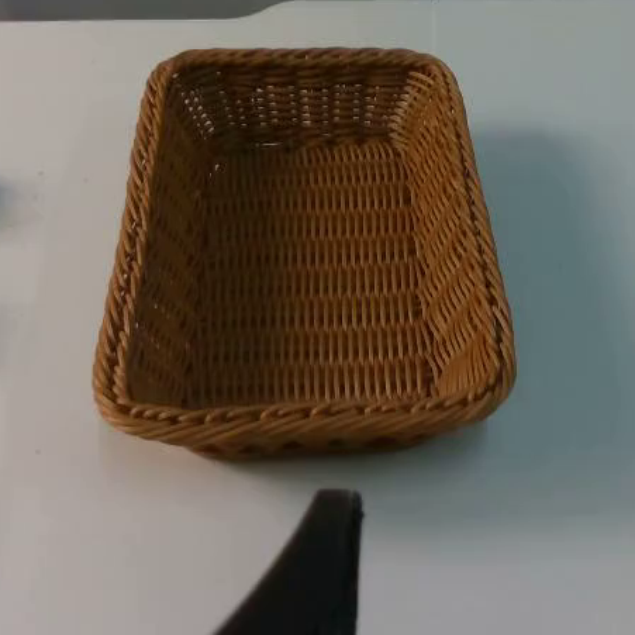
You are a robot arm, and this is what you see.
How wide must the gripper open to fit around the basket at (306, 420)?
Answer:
8.0 inches
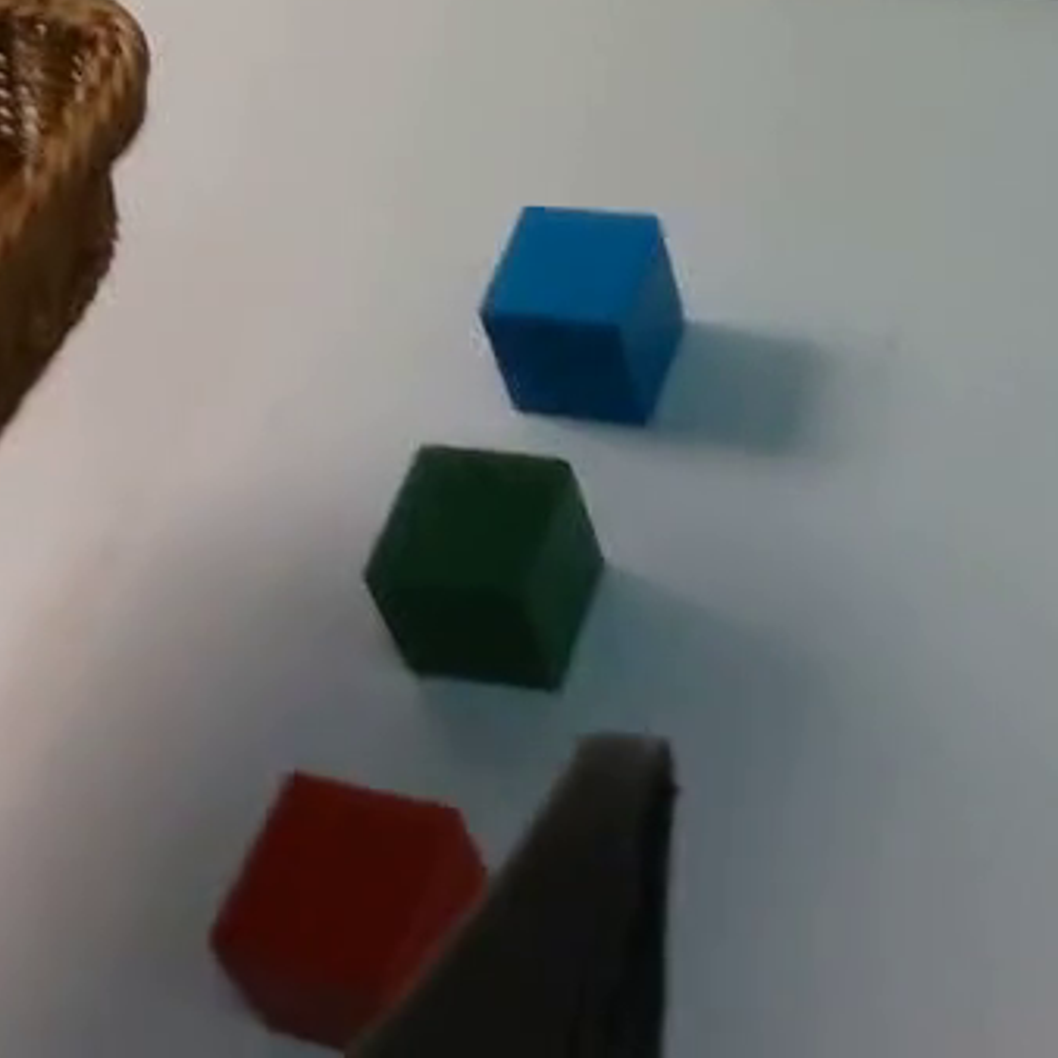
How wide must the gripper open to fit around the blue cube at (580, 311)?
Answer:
2.8 inches
